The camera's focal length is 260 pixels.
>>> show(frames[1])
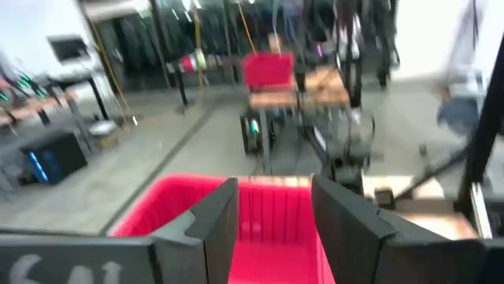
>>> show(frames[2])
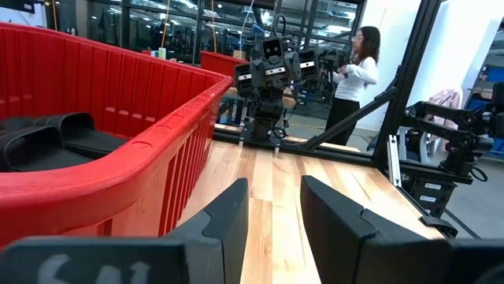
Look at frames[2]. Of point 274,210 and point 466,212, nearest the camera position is point 274,210.
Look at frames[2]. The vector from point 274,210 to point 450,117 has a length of 0.6 meters.
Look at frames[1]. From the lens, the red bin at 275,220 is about 0.7 meters away.
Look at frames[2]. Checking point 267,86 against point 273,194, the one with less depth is point 273,194.
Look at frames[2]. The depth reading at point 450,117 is 0.7 meters.
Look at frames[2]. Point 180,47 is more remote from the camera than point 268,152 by 3.8 meters.
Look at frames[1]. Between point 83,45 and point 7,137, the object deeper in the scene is point 83,45.
